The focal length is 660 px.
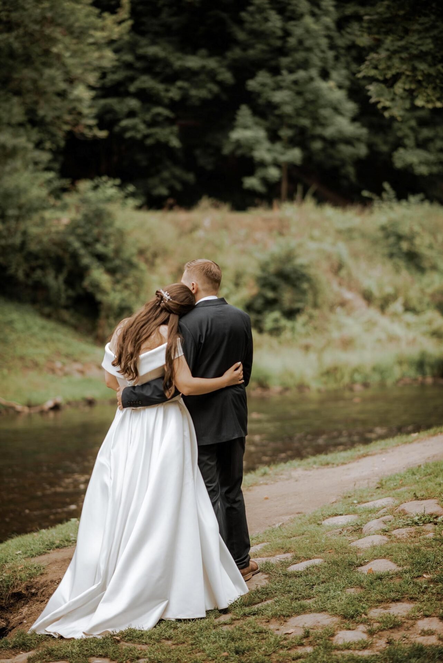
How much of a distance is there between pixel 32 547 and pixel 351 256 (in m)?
22.6

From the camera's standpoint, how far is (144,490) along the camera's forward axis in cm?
446

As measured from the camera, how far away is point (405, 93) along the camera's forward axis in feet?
33.7

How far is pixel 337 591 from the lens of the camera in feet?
14.2

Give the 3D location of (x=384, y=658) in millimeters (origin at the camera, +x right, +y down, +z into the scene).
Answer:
(841, 1689, 3414)

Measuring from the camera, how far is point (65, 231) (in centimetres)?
2125

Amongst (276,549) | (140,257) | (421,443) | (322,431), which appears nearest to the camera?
(276,549)

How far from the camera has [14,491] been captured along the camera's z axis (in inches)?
365

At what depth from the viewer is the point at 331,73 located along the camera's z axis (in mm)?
33250

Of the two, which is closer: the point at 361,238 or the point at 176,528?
the point at 176,528

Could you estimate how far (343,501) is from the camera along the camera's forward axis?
6605 mm

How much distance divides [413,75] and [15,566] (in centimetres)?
830

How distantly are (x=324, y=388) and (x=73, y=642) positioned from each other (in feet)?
51.6

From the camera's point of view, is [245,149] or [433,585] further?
[245,149]

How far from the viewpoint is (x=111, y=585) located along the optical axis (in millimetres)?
4293

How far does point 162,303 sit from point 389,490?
3.39 m

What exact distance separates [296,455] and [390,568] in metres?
6.28

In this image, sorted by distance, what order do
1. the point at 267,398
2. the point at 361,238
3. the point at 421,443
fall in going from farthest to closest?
the point at 361,238 > the point at 267,398 > the point at 421,443

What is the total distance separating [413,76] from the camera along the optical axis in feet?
31.6

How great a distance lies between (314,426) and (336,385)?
623 cm

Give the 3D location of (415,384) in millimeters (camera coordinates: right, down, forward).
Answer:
(5682, 1561, 19344)

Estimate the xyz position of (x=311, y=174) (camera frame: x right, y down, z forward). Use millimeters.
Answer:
(5042, -8815, 37062)

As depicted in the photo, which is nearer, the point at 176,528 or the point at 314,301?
the point at 176,528
